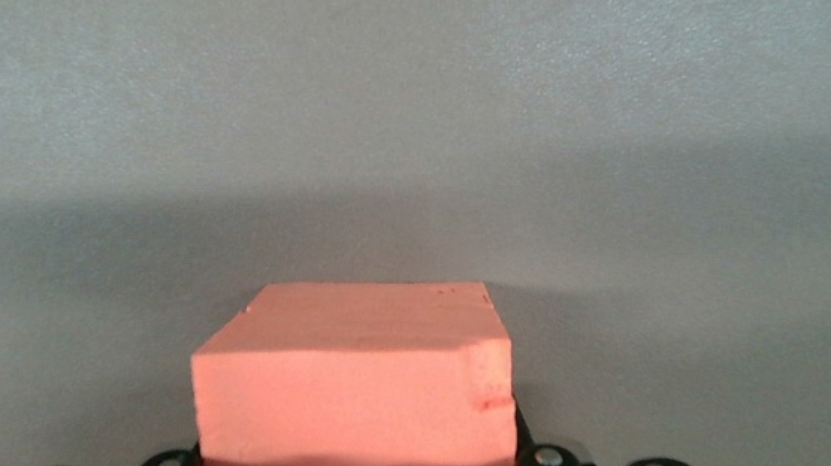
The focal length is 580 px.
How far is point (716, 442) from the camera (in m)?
0.171
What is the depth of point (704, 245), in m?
0.165
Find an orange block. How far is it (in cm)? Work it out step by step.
Pixel: (357, 408)
Edges: (198, 415), (513, 412)
Apparent size = √((513 − 198)² + (415 − 412)²) = 315 px
True size ≈ 6.1 cm
Depth = focal length × true size / apparent size = 580 × 6.1 / 315 = 11.2 cm
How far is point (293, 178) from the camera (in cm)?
16.4
